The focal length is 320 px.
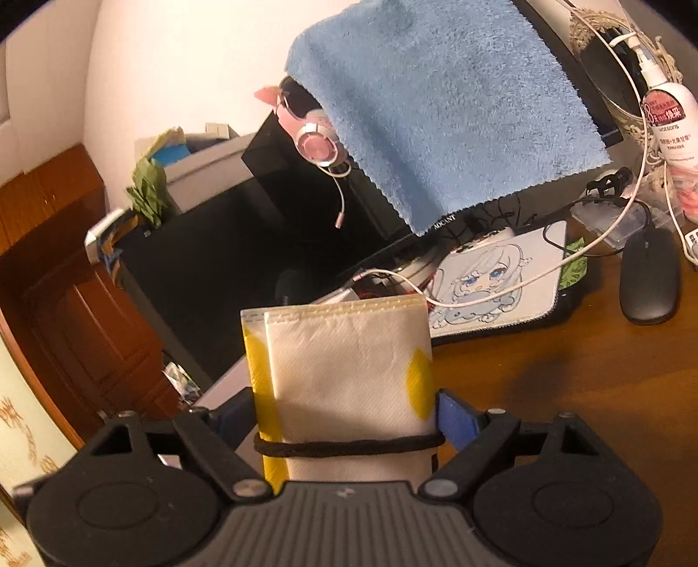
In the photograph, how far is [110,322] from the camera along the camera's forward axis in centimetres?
187.5

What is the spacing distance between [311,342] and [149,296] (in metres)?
0.50

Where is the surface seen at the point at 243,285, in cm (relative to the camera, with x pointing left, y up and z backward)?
(19.8, 5.8, -59.5)

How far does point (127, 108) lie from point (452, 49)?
1353 millimetres

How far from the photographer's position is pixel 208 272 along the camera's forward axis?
1.850 ft

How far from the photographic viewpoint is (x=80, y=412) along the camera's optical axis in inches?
60.53

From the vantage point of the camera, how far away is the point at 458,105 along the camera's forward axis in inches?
12.94

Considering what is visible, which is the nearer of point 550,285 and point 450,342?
point 550,285

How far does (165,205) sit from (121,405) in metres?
1.97

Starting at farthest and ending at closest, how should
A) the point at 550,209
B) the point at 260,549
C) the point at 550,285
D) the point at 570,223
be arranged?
the point at 550,209 → the point at 570,223 → the point at 550,285 → the point at 260,549

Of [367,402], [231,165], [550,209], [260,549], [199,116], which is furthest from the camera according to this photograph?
[199,116]

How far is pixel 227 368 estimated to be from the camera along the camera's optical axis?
1.801 feet

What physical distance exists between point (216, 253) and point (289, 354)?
1.736ft

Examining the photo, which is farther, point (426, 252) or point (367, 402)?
point (426, 252)

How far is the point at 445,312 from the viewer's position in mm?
358

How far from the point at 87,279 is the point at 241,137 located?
6.554ft

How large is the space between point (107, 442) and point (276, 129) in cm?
58.6

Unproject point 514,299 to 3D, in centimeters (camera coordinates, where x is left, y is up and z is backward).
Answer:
(-16.0, 1.6, -27.8)

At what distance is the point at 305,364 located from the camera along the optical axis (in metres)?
0.12

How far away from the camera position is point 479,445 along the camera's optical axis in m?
0.07

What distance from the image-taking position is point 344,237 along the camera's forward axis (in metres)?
0.58

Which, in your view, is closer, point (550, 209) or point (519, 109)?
point (519, 109)

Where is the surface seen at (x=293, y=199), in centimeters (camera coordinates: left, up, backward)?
(10.4, 22.9, -60.0)
